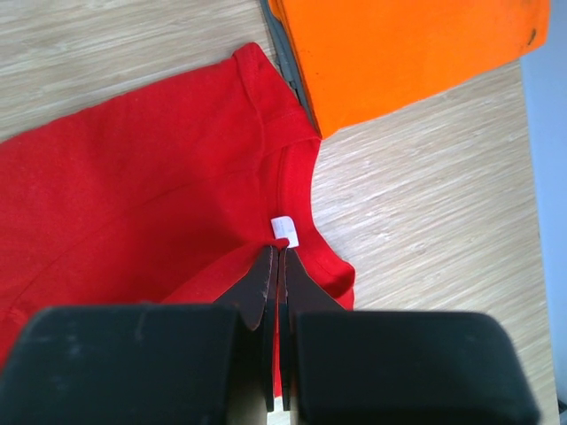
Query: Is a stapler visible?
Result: No
Query: Locate the red shirt and estimate the distance from the camera (inches). If something is missing from the image, reply 'not visible'.
Result: (x=134, y=178), 10 inches
